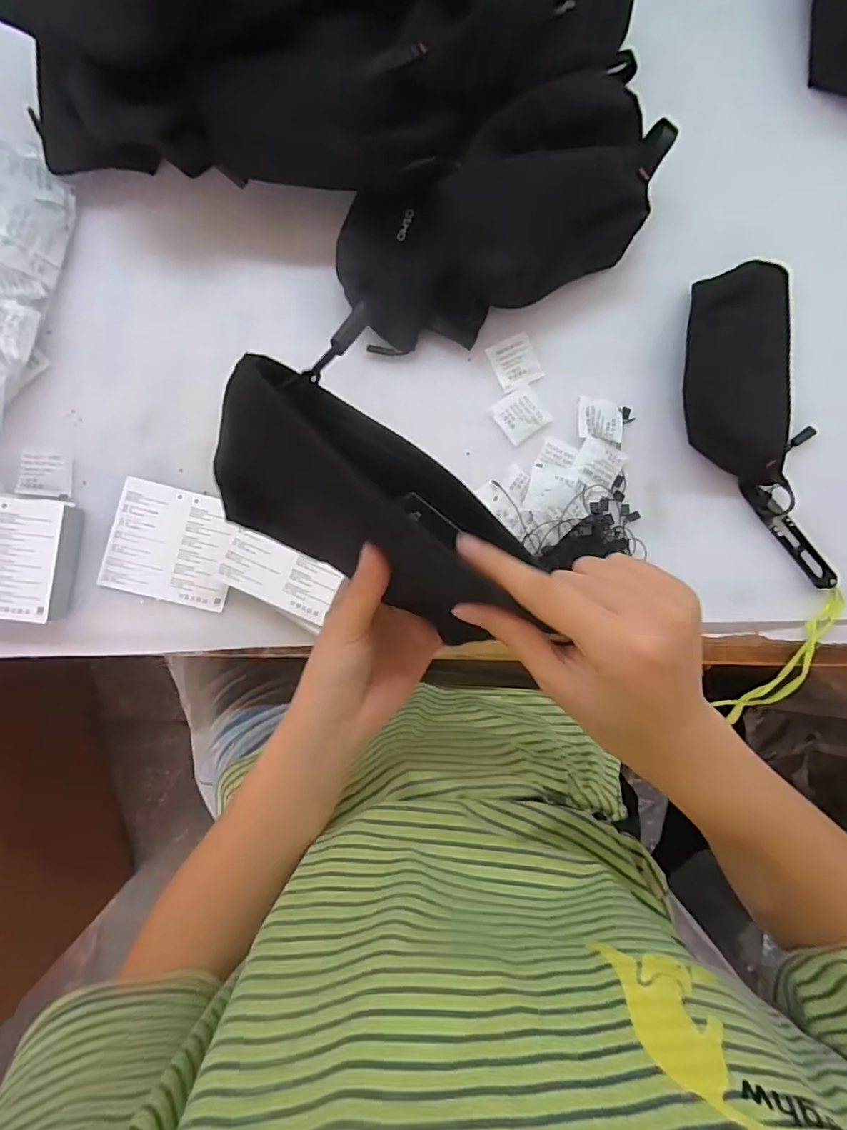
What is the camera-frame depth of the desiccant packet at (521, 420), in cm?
44.2
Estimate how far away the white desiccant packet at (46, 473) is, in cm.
41.4
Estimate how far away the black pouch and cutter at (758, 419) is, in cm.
44.3
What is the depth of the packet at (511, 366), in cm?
44.7
